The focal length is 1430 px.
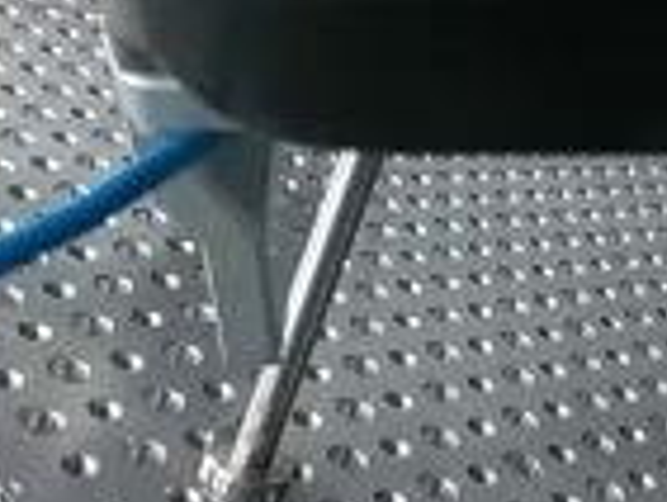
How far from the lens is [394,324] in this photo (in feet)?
1.180

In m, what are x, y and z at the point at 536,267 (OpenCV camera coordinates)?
(0.060, 0.005, 0.423)

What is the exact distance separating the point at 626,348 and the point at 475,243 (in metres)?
0.058

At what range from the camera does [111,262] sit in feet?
1.120

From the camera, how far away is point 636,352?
391 millimetres

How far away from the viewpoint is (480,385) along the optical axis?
13.76 inches

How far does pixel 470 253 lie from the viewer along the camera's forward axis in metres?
0.414

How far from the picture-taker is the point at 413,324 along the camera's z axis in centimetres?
36.5

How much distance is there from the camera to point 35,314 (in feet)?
1.016

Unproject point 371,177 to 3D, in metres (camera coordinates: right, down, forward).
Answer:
(0.007, -0.013, 0.249)

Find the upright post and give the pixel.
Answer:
(295, 333)

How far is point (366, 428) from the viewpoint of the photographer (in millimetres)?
312

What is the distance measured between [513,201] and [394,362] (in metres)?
0.138

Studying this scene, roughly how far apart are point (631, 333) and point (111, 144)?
15.4 centimetres
